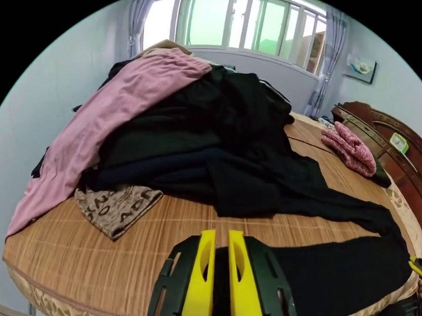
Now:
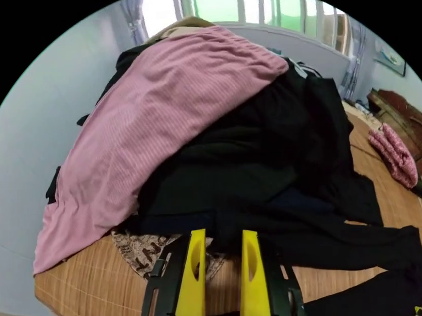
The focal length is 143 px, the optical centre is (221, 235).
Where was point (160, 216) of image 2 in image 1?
[112, 167]
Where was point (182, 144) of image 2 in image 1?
[134, 115]
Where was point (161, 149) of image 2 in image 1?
[120, 118]
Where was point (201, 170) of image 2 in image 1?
[144, 133]
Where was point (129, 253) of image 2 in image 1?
[84, 204]
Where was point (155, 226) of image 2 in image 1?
[107, 177]
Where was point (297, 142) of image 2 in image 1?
[212, 111]
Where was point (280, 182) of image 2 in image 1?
[203, 141]
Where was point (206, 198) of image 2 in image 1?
[144, 150]
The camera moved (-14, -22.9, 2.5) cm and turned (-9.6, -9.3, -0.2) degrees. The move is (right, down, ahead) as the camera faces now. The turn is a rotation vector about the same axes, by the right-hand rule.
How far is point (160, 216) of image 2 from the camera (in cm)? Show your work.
Match in image 1: (112, 167)
Lens distortion: too large to triangulate
Depth by eye ≈ 33.1 cm
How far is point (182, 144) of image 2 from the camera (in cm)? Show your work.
Match in image 1: (134, 115)
Lens distortion: too large to triangulate
Depth by eye ≈ 23.9 cm
